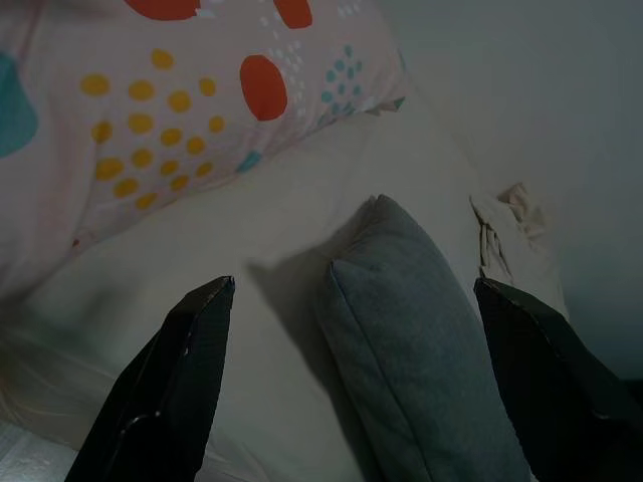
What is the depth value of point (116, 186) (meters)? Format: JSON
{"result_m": 0.273}
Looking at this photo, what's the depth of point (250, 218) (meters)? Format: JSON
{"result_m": 0.434}
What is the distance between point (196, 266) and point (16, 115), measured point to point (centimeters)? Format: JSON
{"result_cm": 18.3}
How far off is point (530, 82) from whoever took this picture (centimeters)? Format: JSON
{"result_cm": 86.5}
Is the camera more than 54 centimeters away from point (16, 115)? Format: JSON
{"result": false}
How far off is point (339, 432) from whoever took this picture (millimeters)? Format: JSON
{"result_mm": 411}
